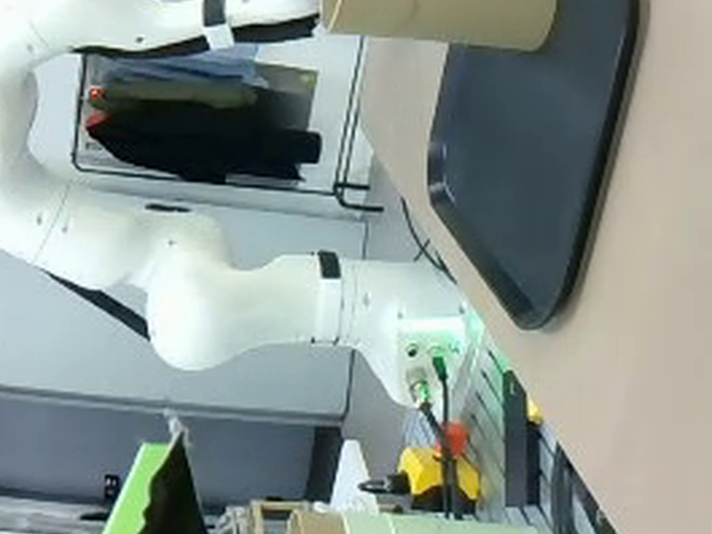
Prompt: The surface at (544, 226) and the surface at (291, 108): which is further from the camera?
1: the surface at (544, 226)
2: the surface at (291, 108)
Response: 2

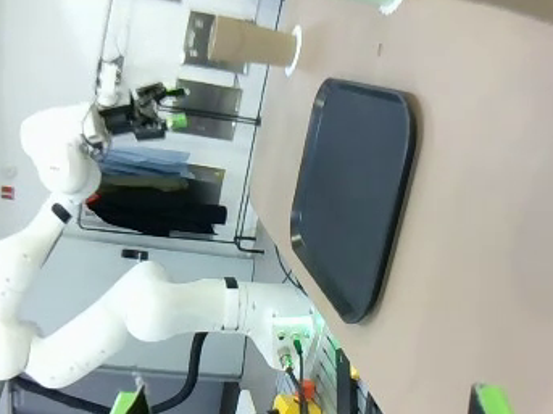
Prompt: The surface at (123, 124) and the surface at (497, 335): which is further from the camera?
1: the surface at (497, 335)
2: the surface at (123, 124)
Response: 2

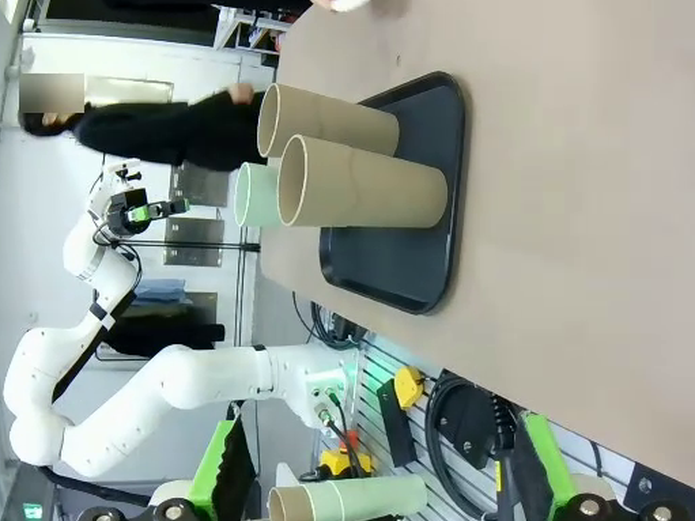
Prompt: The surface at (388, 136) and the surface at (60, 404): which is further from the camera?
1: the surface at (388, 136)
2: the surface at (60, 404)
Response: 2

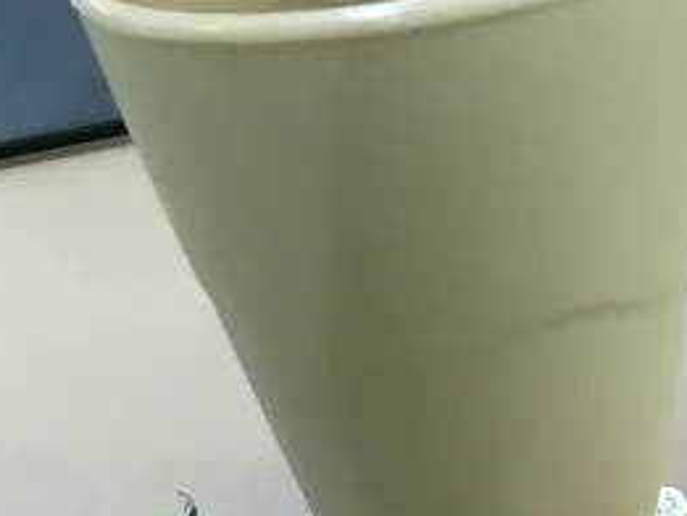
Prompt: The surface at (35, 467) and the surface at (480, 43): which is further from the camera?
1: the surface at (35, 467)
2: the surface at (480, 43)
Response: 1

